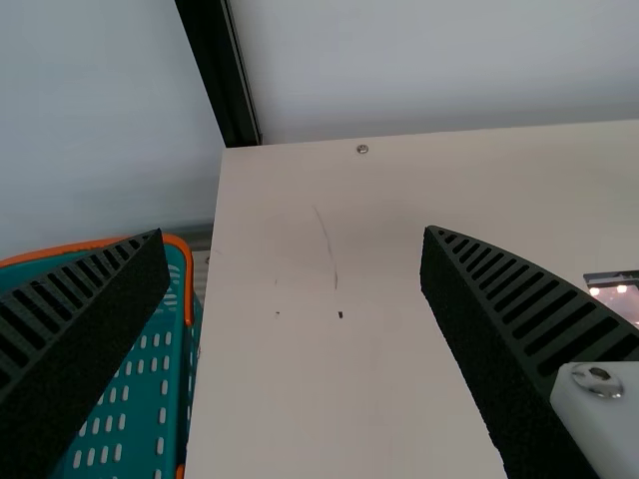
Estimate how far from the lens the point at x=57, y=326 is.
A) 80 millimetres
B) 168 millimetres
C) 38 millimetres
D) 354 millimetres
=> A
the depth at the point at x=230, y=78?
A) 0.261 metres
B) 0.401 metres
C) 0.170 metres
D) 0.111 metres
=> B
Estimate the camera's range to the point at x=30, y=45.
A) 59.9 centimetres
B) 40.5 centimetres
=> B
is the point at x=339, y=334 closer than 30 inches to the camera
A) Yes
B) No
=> A
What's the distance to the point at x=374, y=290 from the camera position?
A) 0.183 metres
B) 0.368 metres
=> B
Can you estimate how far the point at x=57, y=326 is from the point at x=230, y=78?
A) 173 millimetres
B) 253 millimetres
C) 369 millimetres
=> C
